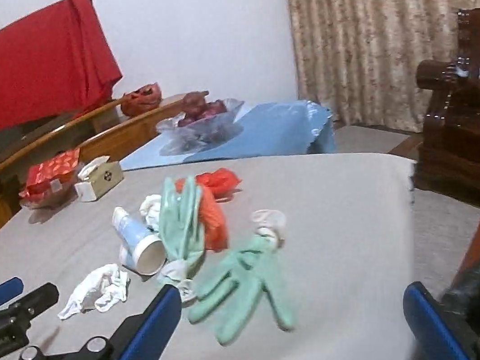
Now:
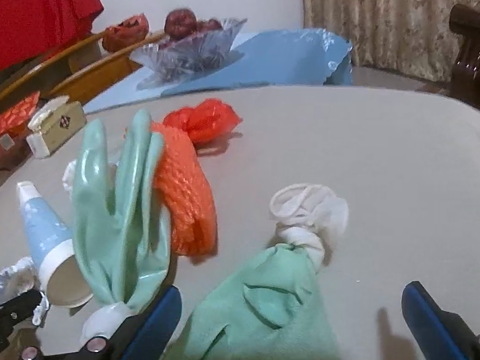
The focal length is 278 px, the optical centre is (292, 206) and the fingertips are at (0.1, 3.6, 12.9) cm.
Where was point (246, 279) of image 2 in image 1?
[240, 250]
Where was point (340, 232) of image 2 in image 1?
[282, 228]
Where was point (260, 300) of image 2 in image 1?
[246, 257]
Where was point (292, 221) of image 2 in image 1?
[260, 225]
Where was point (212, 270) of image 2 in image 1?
[225, 252]
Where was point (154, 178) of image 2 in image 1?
[198, 208]
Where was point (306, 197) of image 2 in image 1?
[268, 215]
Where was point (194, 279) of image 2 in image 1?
[216, 257]
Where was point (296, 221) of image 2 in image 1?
[263, 224]
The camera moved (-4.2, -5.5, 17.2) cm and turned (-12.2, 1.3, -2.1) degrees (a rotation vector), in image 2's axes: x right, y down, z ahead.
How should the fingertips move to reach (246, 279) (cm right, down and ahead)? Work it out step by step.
In image 1: (240, 250)
Lens distortion: small
Without the rotation = (240, 250) rotated by (12.2, -1.3, 2.1) degrees = (233, 188)
Disparity in y = 188 - 279 = -91 px
Pixels from centre = 188 - 206 = -18 px
Depth = (focal length × move down - pixels from centre × move ahead) / disparity = (278 × (-5.5) - (-18) × 17.2) / (-91) = (-1529 - (-309.6)) / (-91) = -1219.4 / (-91) = 13.4 cm
Right of the camera ≈ -2.3 cm
Down from the camera ≈ 3.7 cm
Offset = (right, down, depth) - fingertips = (-2.3, 3.7, 13.4) - (0.1, 3.6, 12.9) = (-2.4, 0.1, 0.5) cm
If I closed now, would that point be between the fingertips? maybe
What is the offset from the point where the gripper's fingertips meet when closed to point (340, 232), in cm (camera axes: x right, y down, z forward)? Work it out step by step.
In image 1: (282, 228)
Lens distortion: small
Without the rotation = (282, 228) rotated by (12.2, -1.3, 2.1) degrees = (276, 168)
Disparity in x = 276 - 340 = -64 px
Pixels from centre = 276 - 292 = -16 px
Depth = (focal length × move right - pixels from centre × move ahead) / disparity = (278 × (-4.2) - (-16) × 17.2) / (-64) = (-1167.6 - (-275.2)) / (-64) = -892.4 / (-64) = 13.9 cm
Right of the camera = (x - centre x) × depth / focal length = (340 - 292) × 13.9 / 278 = 2.4 cm
Down from the camera = (y - centre y) × depth / focal length = (232 - 206) × 13.9 / 278 = 1.3 cm
Offset = (right, down, depth) - fingertips = (2.4, 1.3, 13.9) - (0.1, 3.6, 12.9) = (2.3, -2.3, 1.0) cm
If I closed now, would that point be between the fingertips? no
